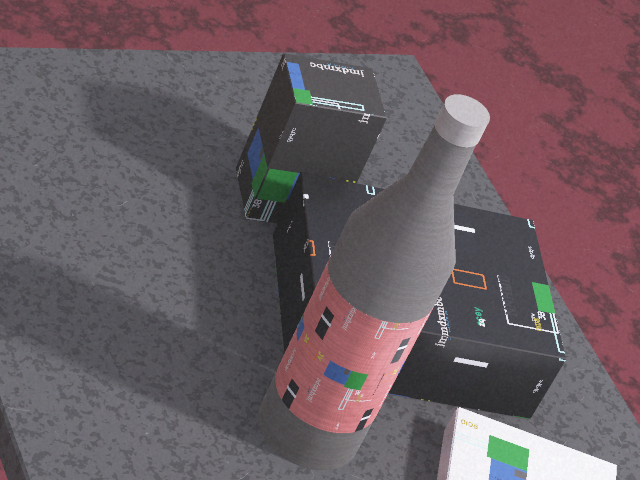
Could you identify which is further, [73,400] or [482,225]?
[482,225]

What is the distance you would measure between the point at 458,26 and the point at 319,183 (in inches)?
86.55

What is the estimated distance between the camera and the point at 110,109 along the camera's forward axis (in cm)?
161.5

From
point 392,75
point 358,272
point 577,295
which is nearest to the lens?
point 358,272

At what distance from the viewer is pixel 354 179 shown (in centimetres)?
156.1

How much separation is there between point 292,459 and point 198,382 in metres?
0.089

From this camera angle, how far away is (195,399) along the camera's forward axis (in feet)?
4.630

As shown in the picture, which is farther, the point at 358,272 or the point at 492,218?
the point at 492,218

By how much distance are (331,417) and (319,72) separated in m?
0.300

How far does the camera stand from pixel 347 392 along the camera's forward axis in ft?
4.427

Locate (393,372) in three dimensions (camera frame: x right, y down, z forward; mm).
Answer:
(49, 89, 1353)

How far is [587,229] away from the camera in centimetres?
335.7

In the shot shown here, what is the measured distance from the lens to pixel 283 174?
5.069ft

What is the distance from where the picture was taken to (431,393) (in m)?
1.484

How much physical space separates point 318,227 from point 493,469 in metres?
0.220

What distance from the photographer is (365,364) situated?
1.332m

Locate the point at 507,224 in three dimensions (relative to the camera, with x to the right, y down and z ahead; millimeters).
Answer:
(146, -12, 1565)
